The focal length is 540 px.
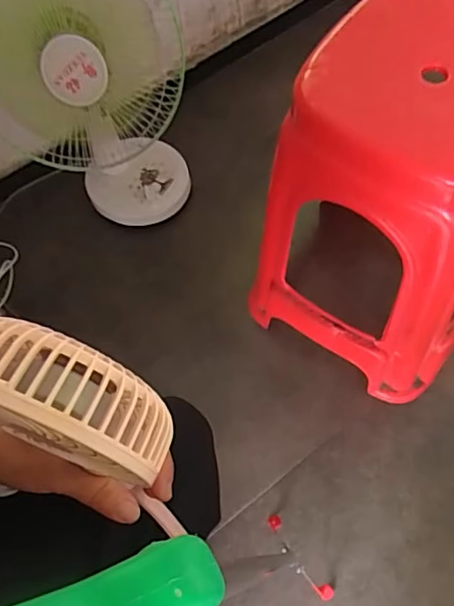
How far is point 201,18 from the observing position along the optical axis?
1271mm

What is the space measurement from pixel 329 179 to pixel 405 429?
459 mm

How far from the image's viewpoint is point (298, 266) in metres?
1.159

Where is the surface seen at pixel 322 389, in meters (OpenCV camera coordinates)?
(0.173, 0.163, 0.930)

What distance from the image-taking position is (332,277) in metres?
1.114

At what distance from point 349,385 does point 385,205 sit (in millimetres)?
383

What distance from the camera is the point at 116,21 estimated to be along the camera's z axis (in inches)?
39.24

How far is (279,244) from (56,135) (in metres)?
0.473

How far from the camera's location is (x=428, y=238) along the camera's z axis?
645mm

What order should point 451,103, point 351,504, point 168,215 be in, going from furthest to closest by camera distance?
point 168,215 → point 351,504 → point 451,103

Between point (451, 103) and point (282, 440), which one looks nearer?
point (451, 103)

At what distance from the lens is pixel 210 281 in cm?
108.5

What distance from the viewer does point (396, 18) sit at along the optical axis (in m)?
0.710

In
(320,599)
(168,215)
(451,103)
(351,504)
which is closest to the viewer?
(451,103)

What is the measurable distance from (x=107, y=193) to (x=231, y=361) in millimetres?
439

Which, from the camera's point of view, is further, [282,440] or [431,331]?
[282,440]

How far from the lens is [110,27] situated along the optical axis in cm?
101.3

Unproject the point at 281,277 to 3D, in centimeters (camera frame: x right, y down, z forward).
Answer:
(9.4, -2.8, 88.4)

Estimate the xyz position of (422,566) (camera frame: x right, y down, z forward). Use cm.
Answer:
(31.5, 42.4, 77.8)

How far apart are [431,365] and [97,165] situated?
0.687 metres

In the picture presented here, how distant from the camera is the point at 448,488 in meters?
0.832

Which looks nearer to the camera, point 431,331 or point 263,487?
point 431,331

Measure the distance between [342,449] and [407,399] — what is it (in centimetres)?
15.0
